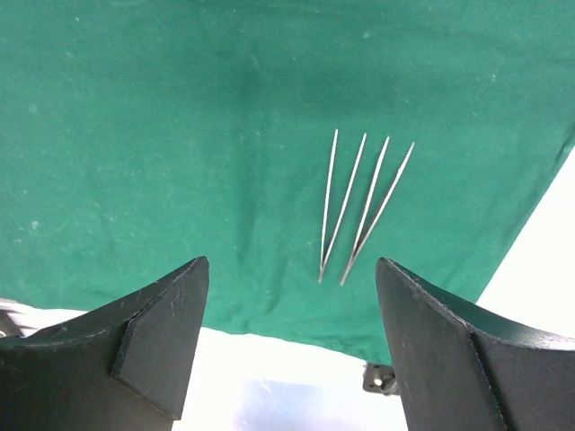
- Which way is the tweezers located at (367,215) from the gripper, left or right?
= right
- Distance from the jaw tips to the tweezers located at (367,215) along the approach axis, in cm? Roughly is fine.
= 8
